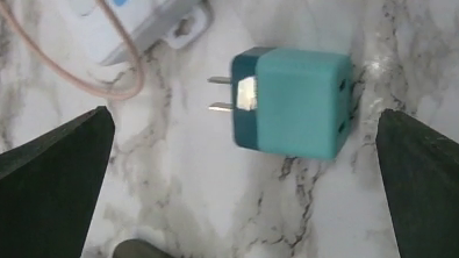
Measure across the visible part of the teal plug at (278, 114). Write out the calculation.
Physical size ≈ 4.2 cm
Edge pixels: (275, 152), (285, 49)
Size in pixels = sqrt((285 - 275)^2 + (152 - 49)^2) = 103 px
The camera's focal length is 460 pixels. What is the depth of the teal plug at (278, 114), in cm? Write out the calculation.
Distance = focal length * physical size / size in pixels = 460 * 4.2 / 103 = 18.8 cm
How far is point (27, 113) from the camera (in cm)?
29.1
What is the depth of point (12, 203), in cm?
9.0
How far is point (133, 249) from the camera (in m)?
0.26
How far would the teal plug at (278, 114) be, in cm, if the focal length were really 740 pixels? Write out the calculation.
Distance = focal length * physical size / size in pixels = 740 * 4.2 / 103 = 30.2 cm
